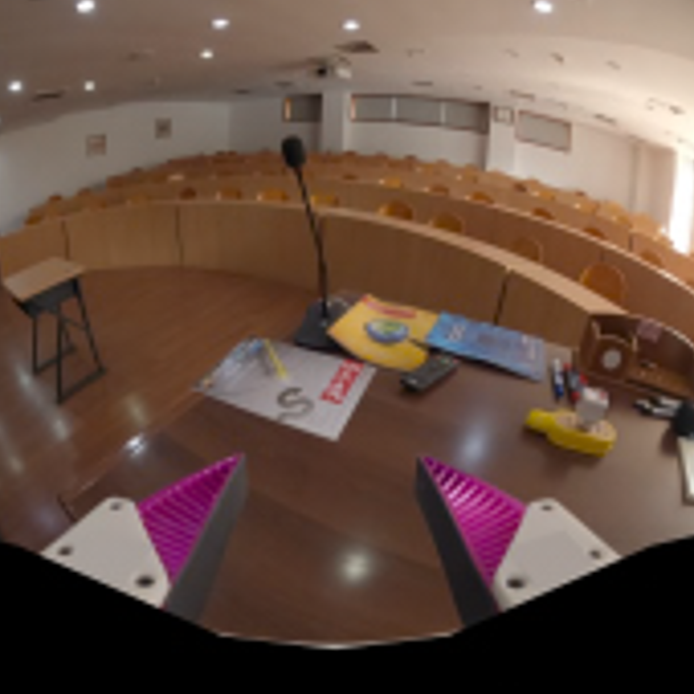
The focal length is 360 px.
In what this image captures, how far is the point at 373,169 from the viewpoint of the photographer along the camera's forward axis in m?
4.627

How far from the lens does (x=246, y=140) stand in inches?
293.69

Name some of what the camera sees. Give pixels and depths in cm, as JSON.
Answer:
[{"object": "small desk", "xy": [51, 287], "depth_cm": 144.6}, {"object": "printed sheet", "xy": [287, 385], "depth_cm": 63.2}, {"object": "big wooden table", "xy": [308, 483], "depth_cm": 45.4}, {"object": "black gooseneck microphone", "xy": [295, 153], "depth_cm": 46.5}]

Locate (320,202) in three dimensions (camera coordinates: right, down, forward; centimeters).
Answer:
(-29.3, -163.2, 380.1)

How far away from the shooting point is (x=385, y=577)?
1.114 feet

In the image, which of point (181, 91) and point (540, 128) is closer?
point (181, 91)

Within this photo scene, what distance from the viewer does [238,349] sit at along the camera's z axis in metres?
0.719

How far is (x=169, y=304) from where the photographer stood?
2.889 meters

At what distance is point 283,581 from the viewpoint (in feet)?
1.074

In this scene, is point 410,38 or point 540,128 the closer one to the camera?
point 410,38

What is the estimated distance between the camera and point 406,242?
8.073ft

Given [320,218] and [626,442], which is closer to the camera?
[626,442]

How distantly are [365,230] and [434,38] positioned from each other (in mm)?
1990

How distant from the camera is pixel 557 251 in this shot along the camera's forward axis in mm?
2655

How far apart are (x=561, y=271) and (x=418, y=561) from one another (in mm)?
3068

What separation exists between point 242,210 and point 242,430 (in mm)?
3113

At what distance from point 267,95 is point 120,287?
19.867ft

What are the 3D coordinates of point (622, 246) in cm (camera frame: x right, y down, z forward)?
(313.0, -105.7, 298.5)
